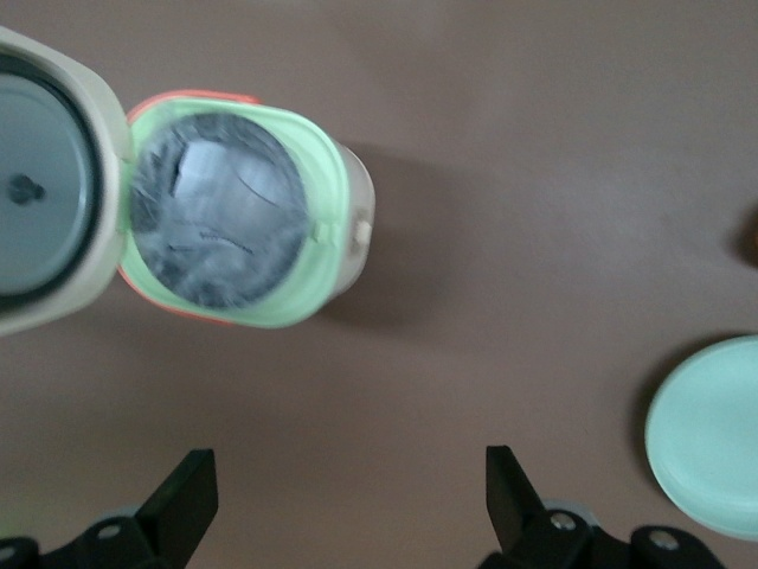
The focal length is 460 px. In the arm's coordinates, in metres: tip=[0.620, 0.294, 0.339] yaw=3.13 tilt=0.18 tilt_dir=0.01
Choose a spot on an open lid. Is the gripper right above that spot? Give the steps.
Open lid: at (47, 178)
Spot straight below the gripper: (434, 292)
Gap right in the image: about -0.206 m
Gap up in the image: about 0.106 m
Image right, in the arm's axes = (cos(yaw), sin(yaw)) = (cos(3.13), sin(3.13)) = (-1.000, 0.012)
Image up, in the arm's axes = (-sin(yaw), cos(yaw)) = (-0.012, -1.000)
Move = gap right * image right + gap up * image up = -0.206 * (-1.000, 0.012) + 0.106 * (-0.012, -1.000) = (0.205, -0.108) m
Goal = tip + move = (0.620, 0.294) + (0.205, -0.108) = (0.825, 0.186) m
Distance to move = sqrt(0.205^2 + (-0.108)^2) = 0.232 m
Lined up (within 0.02 m)? 0.232 >= 0.02, so no
